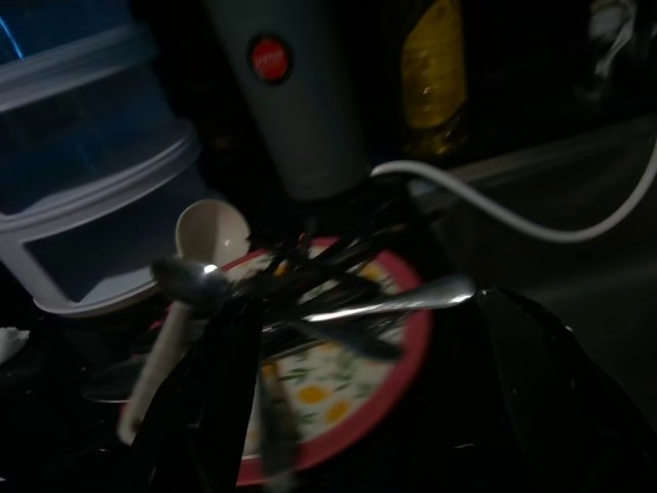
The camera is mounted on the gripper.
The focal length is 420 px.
[request] Depth-wise, the white ceramic spoon at pixel 206,233 or point 437,126: which comes first?
[reply] white ceramic spoon at pixel 206,233
[request] Depth-wise, point 25,247 or point 221,298: which comes first?
[reply] point 221,298
[request] Depth-wise, point 292,159 or point 315,253: which comes first?
[reply] point 315,253
[request] How much is the distance from point 437,126 to point 292,159? Report lengths in inches. Just the number.
[reply] 7.3
[request] How far away from the viewer does point 230,207 sit? Report lengths in inches. Just the number.
[reply] 16.5
[request] Estimate how far from the lens point 418,168 is. Report lengths in inches. Just the number.
[reply] 18.8
[request] what's the real distance the white ceramic spoon at pixel 206,233 to point 315,253
Report lengths in inches. Just the number.
[reply] 4.8
